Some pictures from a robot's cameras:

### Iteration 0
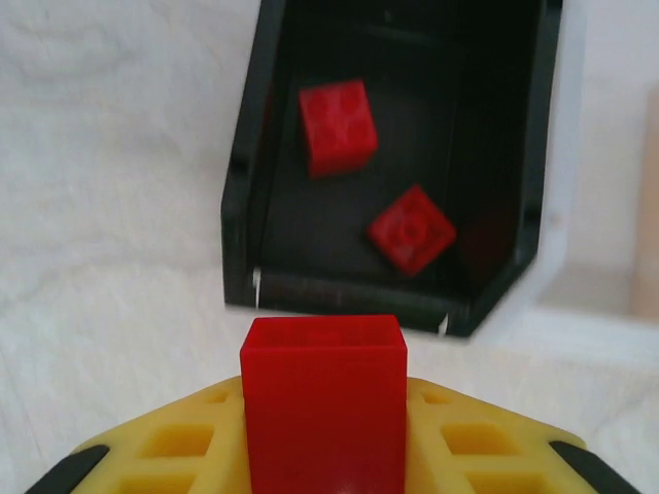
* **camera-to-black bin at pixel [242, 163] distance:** 14.6 centimeters

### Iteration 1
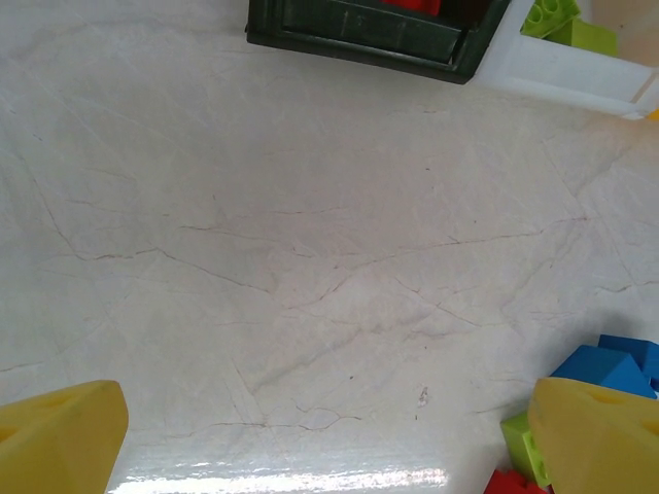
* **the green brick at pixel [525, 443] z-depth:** 21.9 centimeters
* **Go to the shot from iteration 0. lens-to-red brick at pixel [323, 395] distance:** 7.4 centimeters
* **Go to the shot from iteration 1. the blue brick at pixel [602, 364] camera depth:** 23.0 centimeters

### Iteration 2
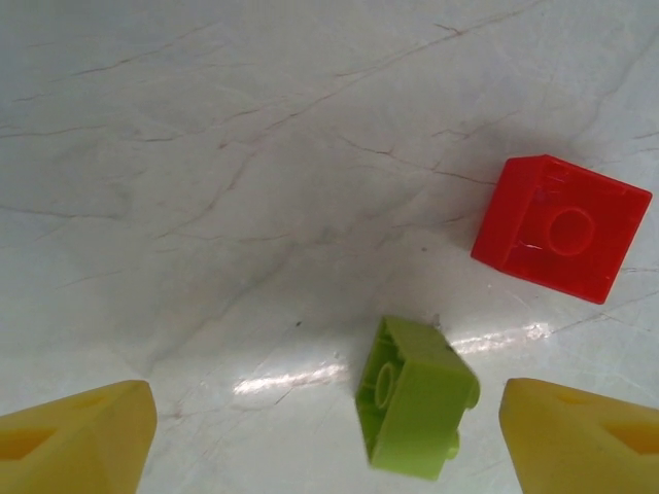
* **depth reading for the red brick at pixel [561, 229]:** 10.9 centimeters
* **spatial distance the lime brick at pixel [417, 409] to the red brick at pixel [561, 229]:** 6.2 centimeters

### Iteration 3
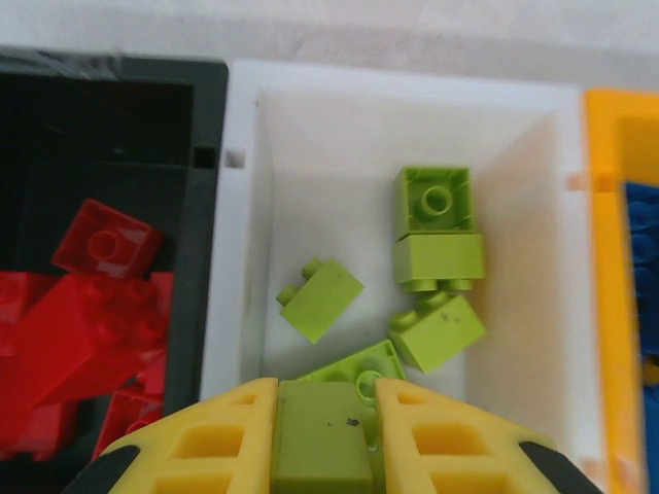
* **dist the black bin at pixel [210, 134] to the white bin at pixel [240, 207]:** 2.6 centimeters
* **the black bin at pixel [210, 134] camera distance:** 12.7 centimeters
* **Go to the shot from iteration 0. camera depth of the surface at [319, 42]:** 23.1 centimeters
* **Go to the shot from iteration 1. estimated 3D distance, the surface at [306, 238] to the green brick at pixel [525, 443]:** 16.4 centimeters
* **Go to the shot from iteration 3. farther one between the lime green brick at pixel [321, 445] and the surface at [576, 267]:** The surface at [576, 267]
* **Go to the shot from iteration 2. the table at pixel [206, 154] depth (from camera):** 11.9 centimeters
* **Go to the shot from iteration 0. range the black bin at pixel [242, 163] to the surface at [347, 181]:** 9.2 centimeters
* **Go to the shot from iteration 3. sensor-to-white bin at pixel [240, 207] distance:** 12.5 centimeters
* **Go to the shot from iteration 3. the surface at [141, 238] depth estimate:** 17.7 centimeters
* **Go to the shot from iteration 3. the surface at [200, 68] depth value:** 13.1 centimeters
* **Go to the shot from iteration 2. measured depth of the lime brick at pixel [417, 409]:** 10.1 centimeters
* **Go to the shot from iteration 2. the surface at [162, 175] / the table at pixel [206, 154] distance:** 1.4 centimeters
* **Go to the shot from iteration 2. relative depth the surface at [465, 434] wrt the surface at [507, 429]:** 4.8 centimeters
